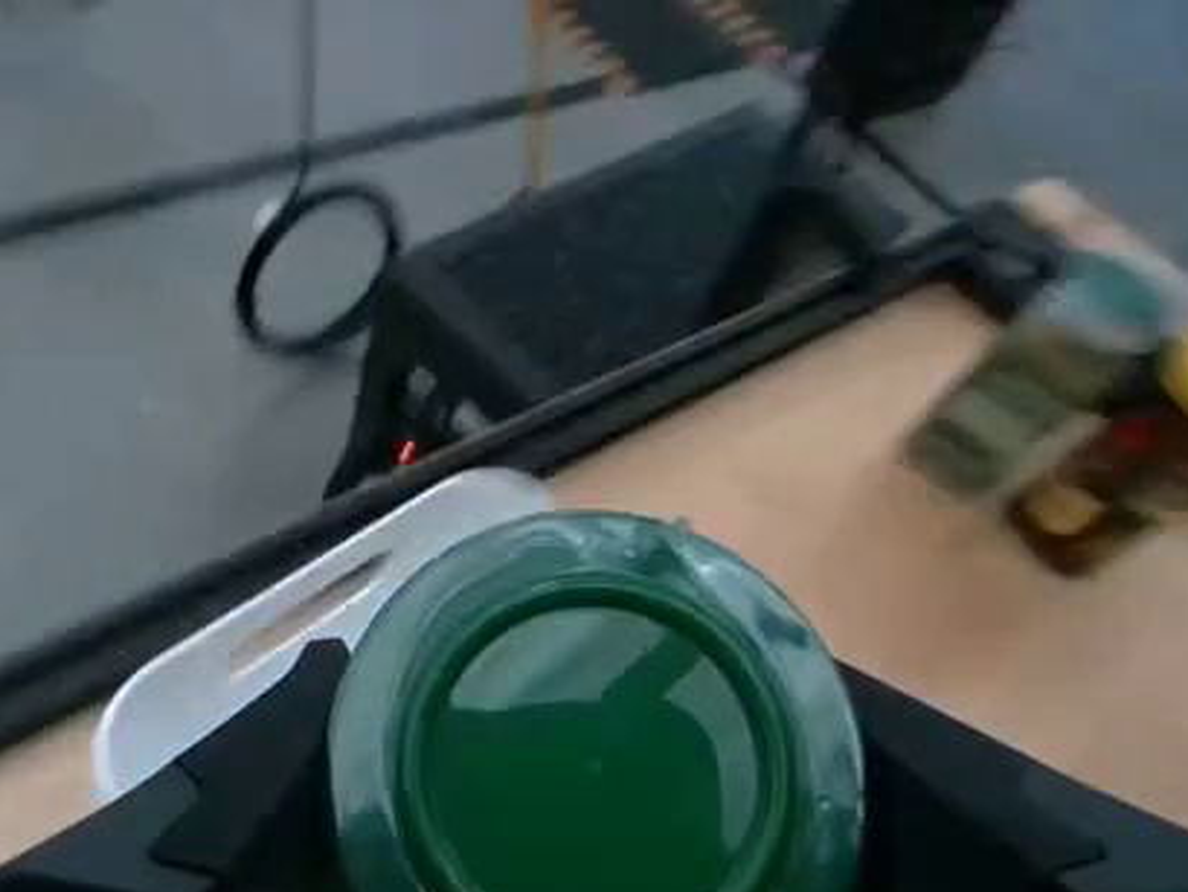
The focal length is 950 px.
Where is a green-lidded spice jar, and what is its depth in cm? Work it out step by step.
Location: (594, 768)
Endpoints: (329, 778), (864, 778)
Size in the image = 864 - 329 = 535 px
Physical size: about 4.2 cm
Depth = focal length * physical size / size in the image = 950 * 4.2 / 535 = 7.5 cm
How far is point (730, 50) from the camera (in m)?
2.361
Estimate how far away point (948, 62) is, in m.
2.367
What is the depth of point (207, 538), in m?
1.281
